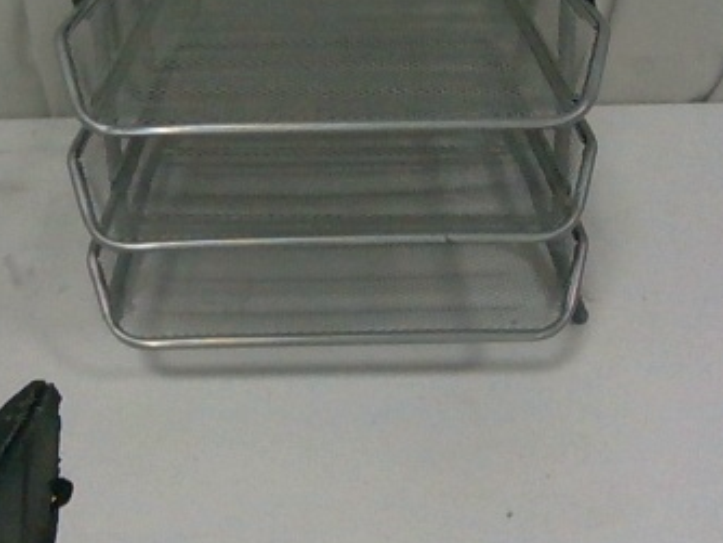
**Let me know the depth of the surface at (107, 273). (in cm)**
The depth is 51.3 cm.

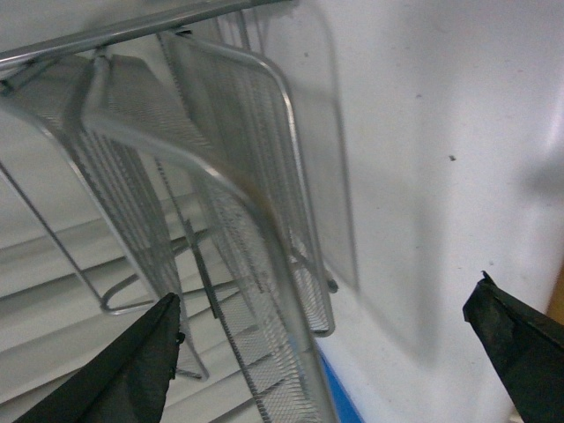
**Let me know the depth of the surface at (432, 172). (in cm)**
The depth is 15.6 cm.

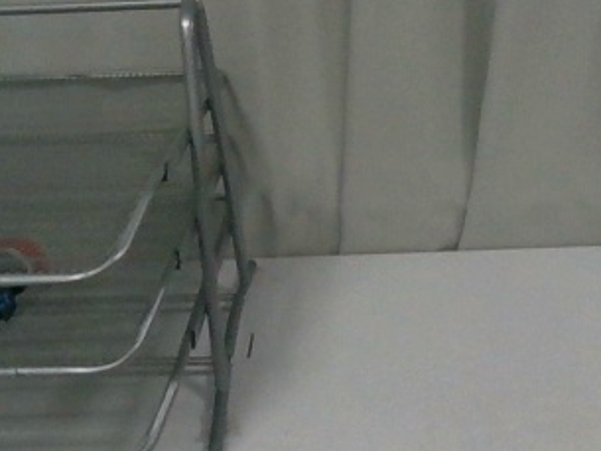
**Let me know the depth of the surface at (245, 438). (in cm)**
The depth is 51.5 cm.

